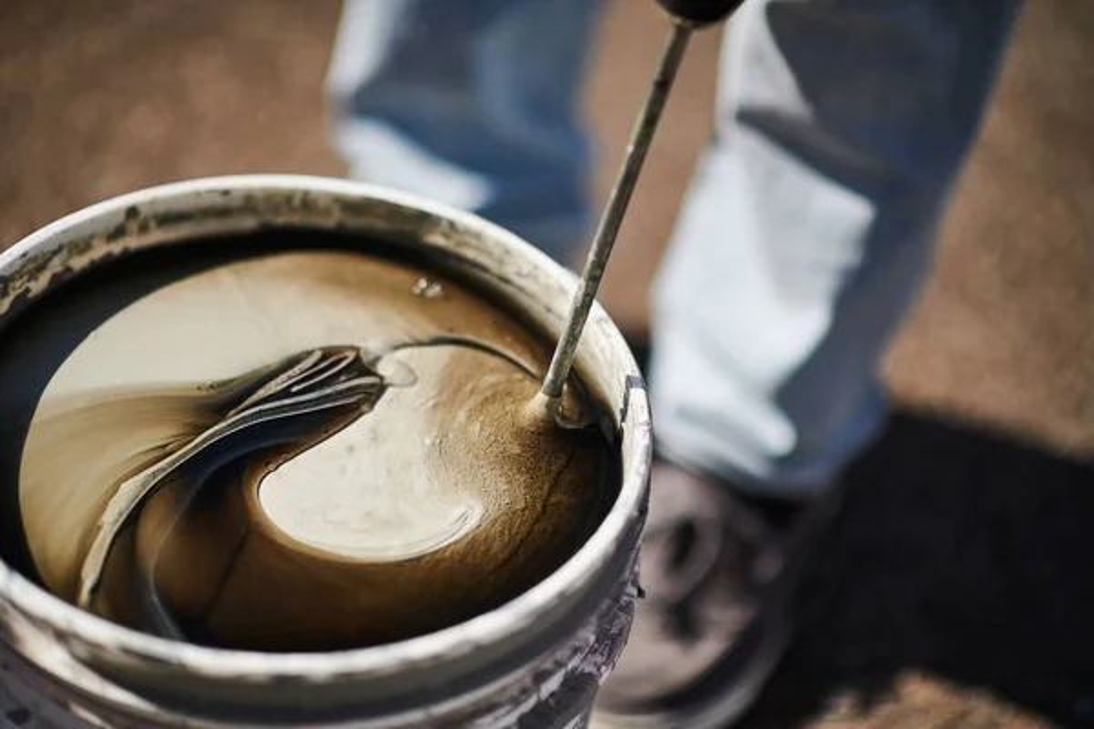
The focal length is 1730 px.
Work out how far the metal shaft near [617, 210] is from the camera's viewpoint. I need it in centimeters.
78.9
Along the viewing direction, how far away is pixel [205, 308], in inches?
35.7
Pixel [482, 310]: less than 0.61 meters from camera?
no
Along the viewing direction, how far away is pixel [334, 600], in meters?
0.780
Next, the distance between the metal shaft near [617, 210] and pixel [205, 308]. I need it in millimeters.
245
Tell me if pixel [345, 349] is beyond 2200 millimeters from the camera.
no
